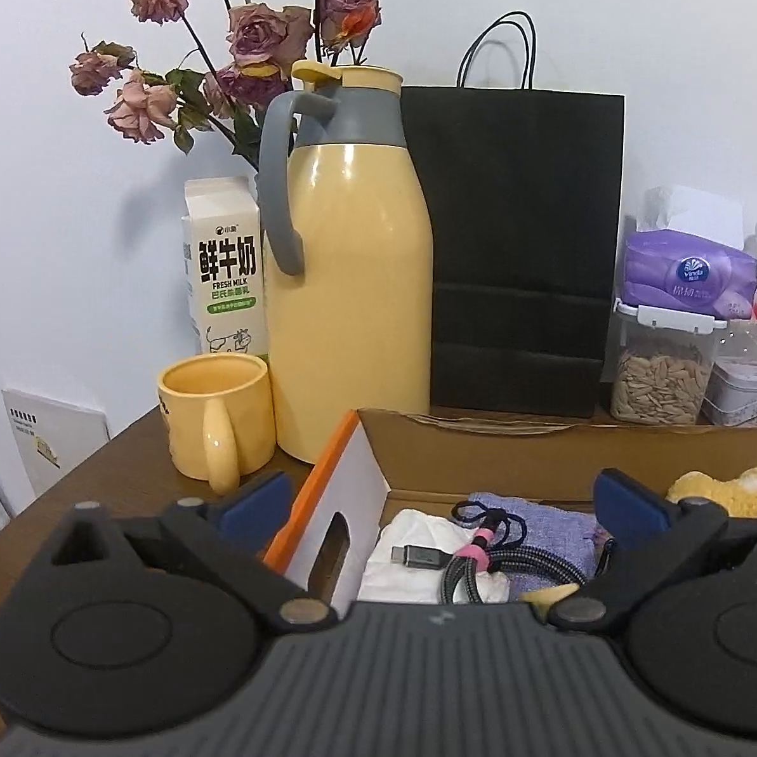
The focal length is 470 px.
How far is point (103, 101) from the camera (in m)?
0.54
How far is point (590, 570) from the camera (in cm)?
24.4
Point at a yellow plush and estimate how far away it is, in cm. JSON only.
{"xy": [733, 487], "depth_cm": 25.5}
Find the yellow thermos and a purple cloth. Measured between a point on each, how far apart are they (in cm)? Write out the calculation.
Yellow thermos: at (353, 287), depth: about 32.7 cm
Purple cloth: at (548, 522), depth: about 28.6 cm
Offset in the image plane: about 20.3 cm
Depth offset = 32.7 - 28.6 = 4.1 cm
Total distance = sqrt(offset in the image plane^2 + depth offset^2) = sqrt(20.3^2 + 4.1^2) = 20.7 cm
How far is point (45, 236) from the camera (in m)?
0.63
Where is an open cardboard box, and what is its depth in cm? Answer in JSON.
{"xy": [346, 477], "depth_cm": 26.6}
